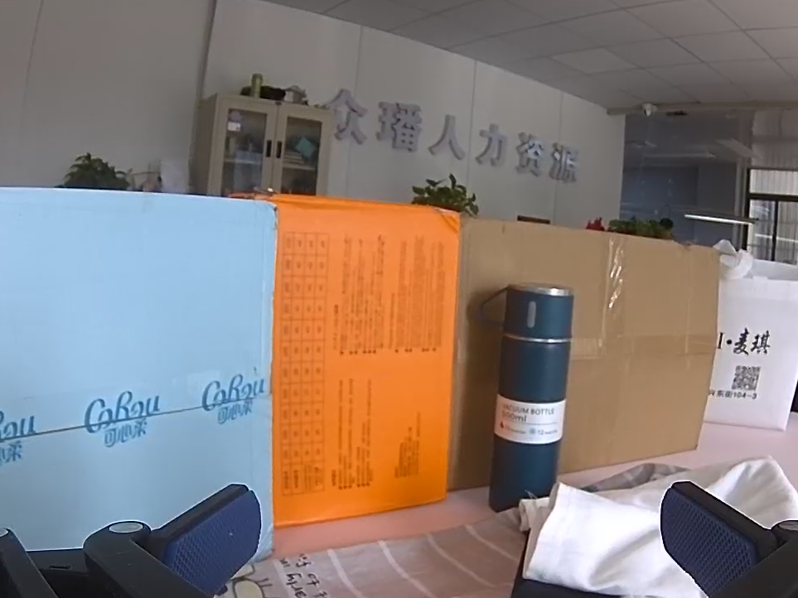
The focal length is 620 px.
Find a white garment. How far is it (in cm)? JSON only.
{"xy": [618, 540], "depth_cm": 44.3}
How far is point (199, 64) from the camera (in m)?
3.608
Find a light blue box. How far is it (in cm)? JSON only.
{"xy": [21, 383], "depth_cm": 28.7}
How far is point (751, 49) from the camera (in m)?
3.828
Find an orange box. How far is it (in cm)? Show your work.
Location: (361, 366)
Endpoints: (363, 202), (369, 513)
Size in the image = √((369 − 363)² + (513 − 202)²) = 311 px
Physical size ≈ 28.8 cm
Depth = focal length × physical size / size in the image = 620 × 28.8 / 311 = 57.4 cm
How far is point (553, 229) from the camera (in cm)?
65.0
